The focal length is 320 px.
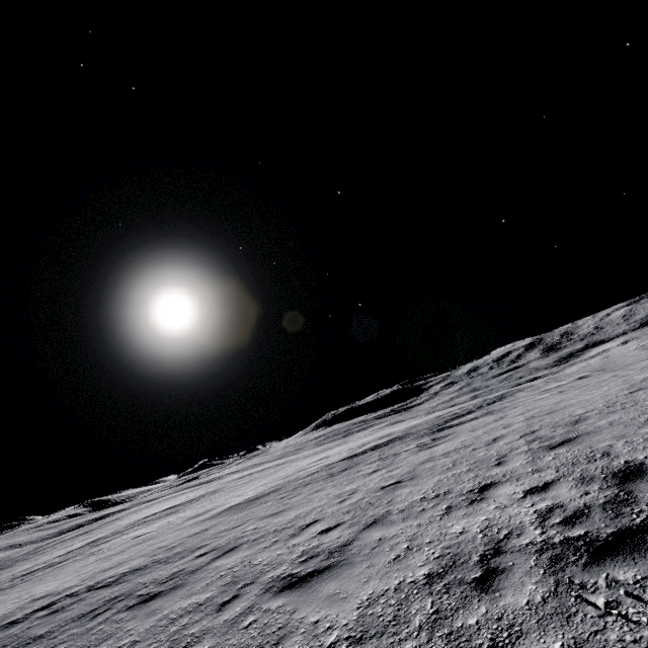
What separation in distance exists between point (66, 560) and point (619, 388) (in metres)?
29.2

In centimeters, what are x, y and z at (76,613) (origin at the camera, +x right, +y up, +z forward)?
(-585, -683, 766)

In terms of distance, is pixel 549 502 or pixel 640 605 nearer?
pixel 640 605

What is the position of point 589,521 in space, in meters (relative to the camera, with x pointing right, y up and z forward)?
(3.08, -2.29, 3.76)

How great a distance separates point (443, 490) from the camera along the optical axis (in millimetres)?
6621

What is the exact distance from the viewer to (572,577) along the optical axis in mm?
3029

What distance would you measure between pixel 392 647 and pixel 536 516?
2.56 meters

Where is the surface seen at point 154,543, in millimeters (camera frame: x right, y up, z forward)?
(-7083, -9155, 13531)

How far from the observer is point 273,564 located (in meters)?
6.05

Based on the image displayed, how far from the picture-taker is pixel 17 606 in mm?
10859

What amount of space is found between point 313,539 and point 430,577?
3.45 metres

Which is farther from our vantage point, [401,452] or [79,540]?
[79,540]

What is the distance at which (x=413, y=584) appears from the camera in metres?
3.84

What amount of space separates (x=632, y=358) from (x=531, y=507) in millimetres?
18638

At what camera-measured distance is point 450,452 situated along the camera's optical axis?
992 centimetres

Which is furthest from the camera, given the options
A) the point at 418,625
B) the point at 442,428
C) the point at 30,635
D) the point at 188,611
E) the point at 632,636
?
the point at 442,428

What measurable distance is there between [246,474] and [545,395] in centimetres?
3352

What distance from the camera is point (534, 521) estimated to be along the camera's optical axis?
419cm

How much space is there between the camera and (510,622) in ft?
9.22

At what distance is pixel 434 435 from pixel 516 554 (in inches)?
453

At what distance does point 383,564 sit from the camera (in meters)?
4.54

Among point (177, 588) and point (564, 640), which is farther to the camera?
point (177, 588)

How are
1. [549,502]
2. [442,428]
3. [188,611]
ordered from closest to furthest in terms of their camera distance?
[549,502] → [188,611] → [442,428]
